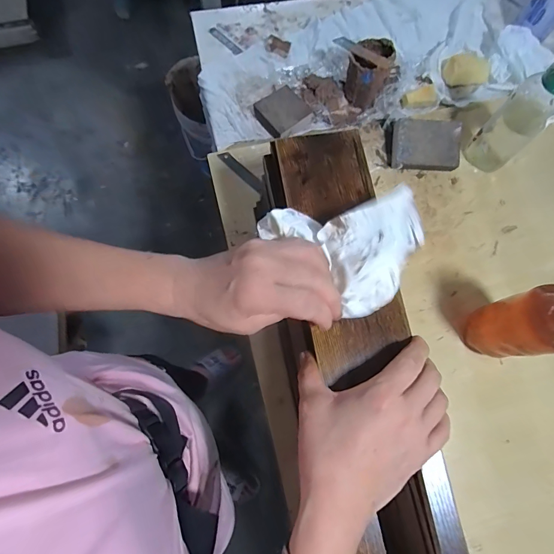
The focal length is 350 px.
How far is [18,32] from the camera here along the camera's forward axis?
5.138 ft

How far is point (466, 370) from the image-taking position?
1.555ft

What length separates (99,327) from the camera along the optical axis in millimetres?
1248

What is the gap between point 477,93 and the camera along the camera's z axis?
0.609m

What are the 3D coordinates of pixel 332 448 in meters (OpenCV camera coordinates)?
(0.039, 0.121, 0.240)

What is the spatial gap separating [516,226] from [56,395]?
612mm

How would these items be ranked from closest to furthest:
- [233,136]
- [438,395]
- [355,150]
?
[438,395] → [355,150] → [233,136]

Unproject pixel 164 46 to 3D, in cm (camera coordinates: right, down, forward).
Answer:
(-50.7, -103.9, 161.9)

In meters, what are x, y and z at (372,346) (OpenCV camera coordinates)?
(0.083, 0.061, 0.299)

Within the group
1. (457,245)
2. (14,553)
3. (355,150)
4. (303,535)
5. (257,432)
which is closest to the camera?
(14,553)

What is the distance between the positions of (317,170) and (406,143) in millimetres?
263

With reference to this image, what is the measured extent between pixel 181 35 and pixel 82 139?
2.076 feet

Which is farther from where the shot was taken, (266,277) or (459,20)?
(459,20)

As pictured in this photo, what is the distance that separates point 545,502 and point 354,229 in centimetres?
45.2

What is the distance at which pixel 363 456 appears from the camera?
237 mm

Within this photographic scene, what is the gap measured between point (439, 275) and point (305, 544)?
1.341ft

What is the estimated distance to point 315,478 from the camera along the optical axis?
235mm

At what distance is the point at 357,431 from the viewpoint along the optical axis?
24.0 centimetres

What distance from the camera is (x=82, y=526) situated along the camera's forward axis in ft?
0.604

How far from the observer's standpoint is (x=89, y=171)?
4.934 ft

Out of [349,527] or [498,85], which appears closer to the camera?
[349,527]

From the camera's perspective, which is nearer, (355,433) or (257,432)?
(355,433)

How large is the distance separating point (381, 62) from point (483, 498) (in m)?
0.614
